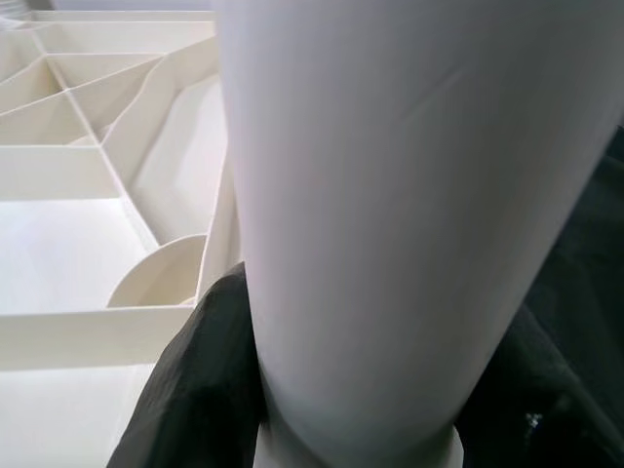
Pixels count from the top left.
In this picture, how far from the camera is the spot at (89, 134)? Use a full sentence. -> Relative to the camera, the spot at (89, 134) sits at a depth of 27.3 centimeters.
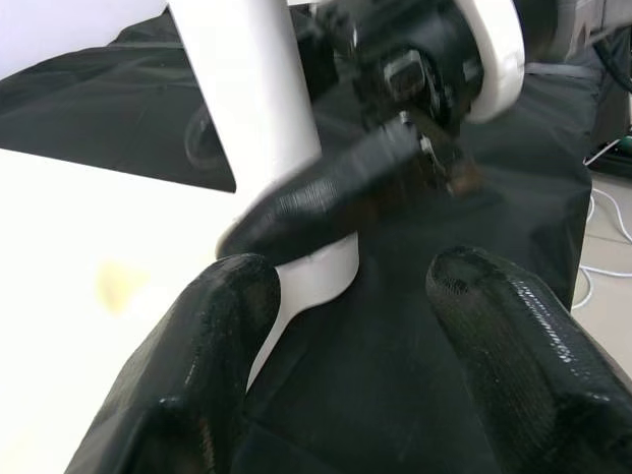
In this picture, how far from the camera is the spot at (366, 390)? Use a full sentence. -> Relative to the camera, the spot at (366, 390) sits at a depth of 18.1 centimeters.
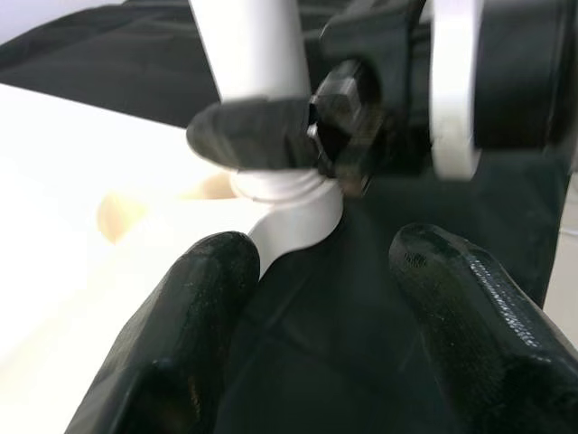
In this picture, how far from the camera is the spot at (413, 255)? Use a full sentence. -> Relative to the camera, the spot at (413, 255) sits at a depth of 8.8 centimeters.
